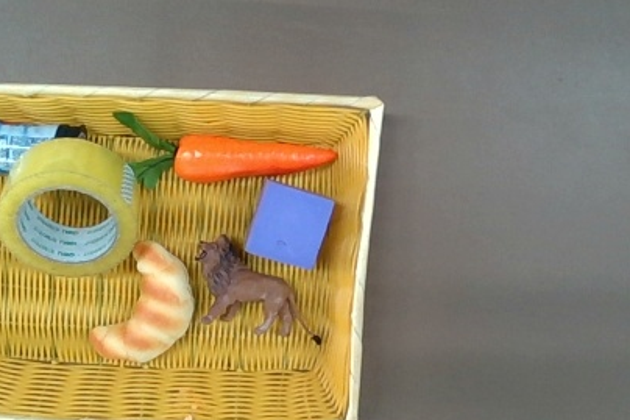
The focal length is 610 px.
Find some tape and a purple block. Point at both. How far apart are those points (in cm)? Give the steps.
Tape: pixel (80, 166), depth ~ 46.9 cm
Purple block: pixel (290, 220), depth ~ 50.5 cm
Gap across the image ~ 16.9 cm
Depth gap = 50.5 - 46.9 = 3.6 cm
Total distance = sqrt(gap across the image**2 + depth gap**2) = sqrt(16.9**2 + 3.6**2) = 17.3 cm
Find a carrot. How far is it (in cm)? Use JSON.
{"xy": [200, 158], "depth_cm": 52.1}
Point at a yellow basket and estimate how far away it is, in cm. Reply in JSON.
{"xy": [3, 355], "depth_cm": 56.7}
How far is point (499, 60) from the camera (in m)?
0.554
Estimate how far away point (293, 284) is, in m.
0.564
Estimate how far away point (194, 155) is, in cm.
52.0
